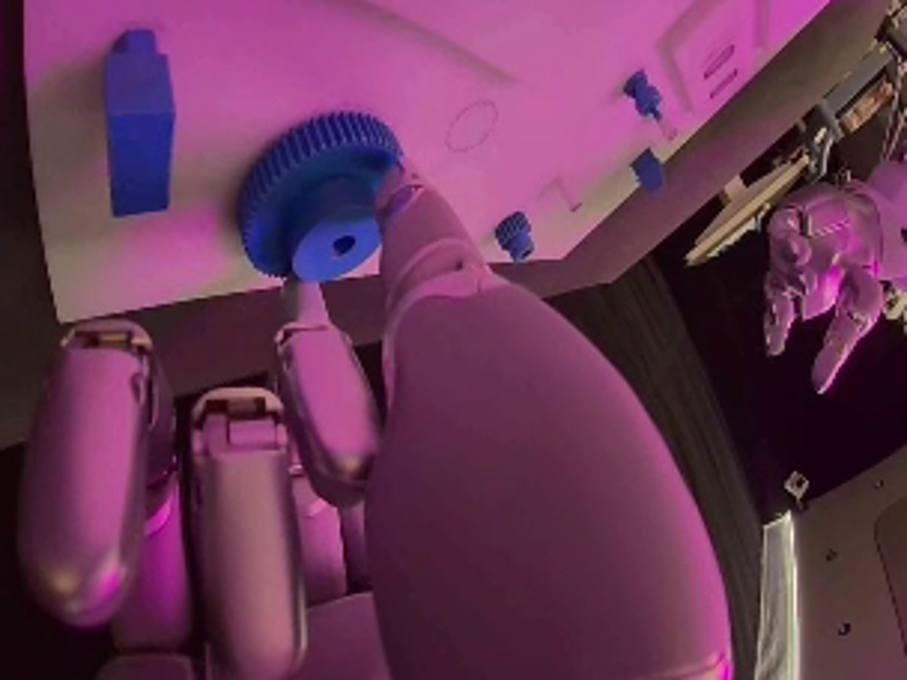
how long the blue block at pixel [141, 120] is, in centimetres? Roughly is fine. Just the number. 3
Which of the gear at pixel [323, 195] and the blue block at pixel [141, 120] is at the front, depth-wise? blue block
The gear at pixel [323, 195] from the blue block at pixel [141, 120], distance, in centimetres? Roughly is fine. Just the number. 6
